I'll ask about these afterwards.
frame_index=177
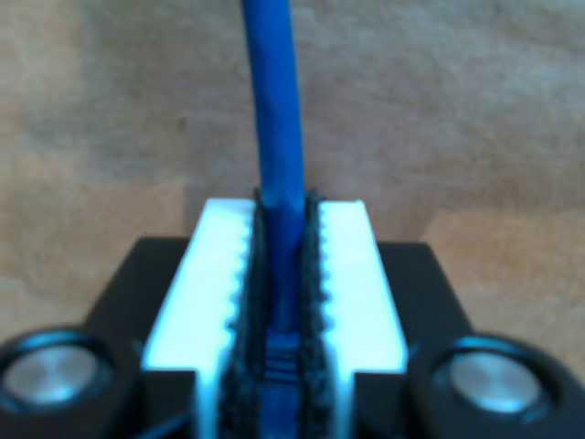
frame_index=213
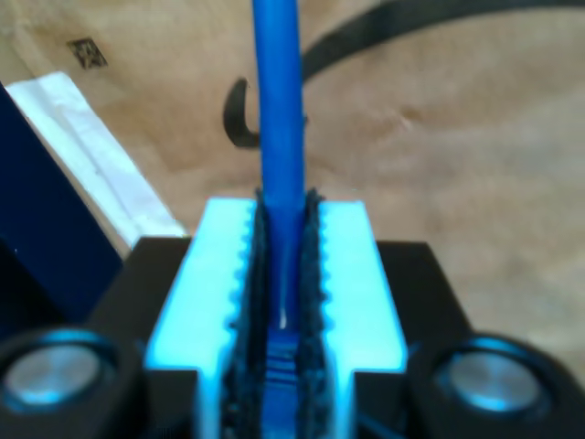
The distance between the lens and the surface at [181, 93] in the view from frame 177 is 0.137 m.
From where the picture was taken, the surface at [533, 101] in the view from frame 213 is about 0.338 m away.
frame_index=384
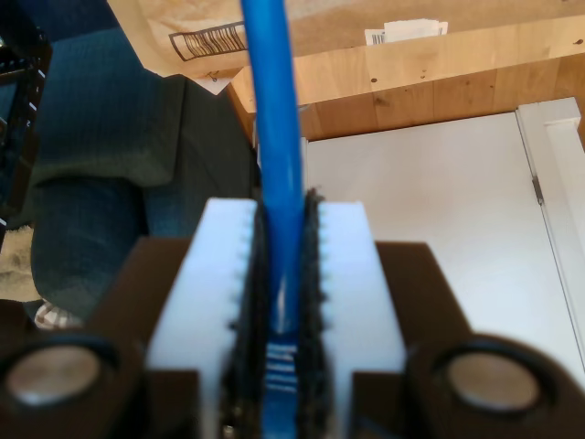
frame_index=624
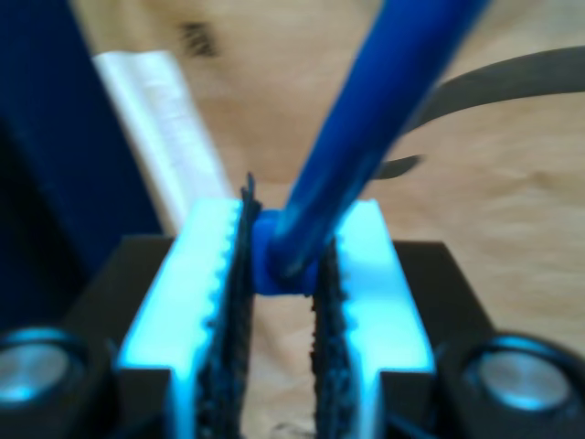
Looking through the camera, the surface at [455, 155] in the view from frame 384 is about 2.172 m away.
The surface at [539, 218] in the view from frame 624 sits 0.328 m from the camera.
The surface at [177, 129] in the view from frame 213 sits 0.376 m from the camera.
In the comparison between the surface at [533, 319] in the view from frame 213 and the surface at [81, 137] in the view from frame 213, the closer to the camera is the surface at [81, 137] in the view from frame 213.
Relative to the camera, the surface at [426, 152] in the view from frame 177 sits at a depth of 0.136 m.
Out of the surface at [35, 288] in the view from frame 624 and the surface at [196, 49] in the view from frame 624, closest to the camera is the surface at [196, 49] in the view from frame 624.
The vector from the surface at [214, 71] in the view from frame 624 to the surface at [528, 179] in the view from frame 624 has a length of 0.189 m.
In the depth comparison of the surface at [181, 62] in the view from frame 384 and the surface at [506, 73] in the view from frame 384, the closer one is the surface at [181, 62] in the view from frame 384.
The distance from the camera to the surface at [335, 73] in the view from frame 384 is 0.715 m.
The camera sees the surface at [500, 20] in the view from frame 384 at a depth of 0.525 m.
